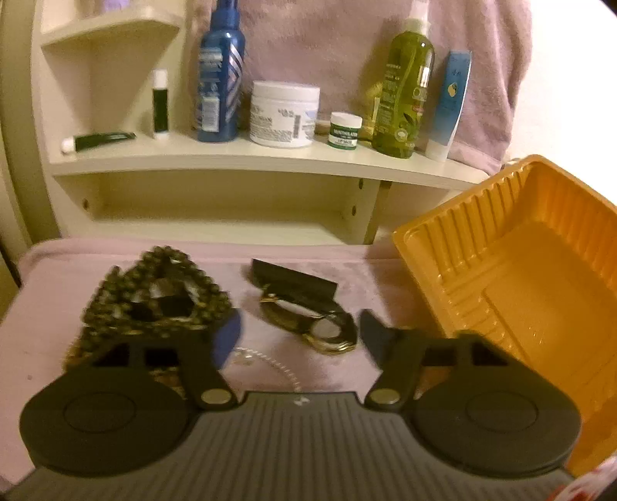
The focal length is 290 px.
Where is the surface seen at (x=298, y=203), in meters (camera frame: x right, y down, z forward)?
(-0.003, -0.053, 0.356)

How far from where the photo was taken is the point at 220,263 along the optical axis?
0.254 m

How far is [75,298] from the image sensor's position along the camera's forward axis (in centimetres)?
18.6

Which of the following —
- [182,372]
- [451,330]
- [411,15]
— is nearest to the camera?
[182,372]

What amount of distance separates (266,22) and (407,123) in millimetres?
173

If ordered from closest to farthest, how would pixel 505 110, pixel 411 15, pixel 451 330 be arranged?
pixel 451 330 < pixel 411 15 < pixel 505 110

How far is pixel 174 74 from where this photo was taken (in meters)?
0.241

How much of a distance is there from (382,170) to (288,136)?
90 millimetres

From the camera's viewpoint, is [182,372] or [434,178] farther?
[434,178]

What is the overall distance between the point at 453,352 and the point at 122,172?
374 millimetres

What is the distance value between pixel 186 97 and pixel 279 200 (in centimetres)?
16.8

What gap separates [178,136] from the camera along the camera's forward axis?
9.95 inches

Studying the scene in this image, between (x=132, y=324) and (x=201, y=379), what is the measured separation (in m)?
0.136

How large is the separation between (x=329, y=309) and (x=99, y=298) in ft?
0.612

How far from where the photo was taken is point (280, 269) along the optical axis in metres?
0.234

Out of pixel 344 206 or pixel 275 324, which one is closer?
pixel 275 324

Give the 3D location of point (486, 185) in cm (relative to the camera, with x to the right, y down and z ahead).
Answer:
(19.0, -6.2, 24.6)

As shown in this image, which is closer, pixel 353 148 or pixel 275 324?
pixel 275 324

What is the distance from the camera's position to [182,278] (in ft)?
0.640

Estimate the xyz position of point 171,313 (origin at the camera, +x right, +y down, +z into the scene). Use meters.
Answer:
(-0.090, 0.047, 0.179)

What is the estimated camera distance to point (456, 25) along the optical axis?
219 millimetres

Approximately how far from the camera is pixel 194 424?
1.91 inches

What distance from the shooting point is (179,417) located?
0.160 ft
